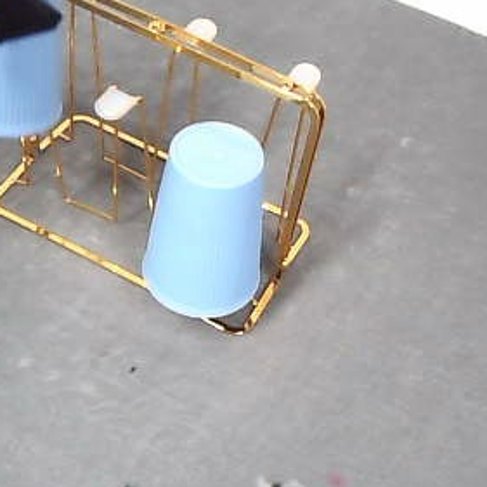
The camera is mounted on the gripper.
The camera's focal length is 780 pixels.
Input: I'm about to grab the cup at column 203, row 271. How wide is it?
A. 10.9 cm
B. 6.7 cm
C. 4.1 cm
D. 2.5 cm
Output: B.
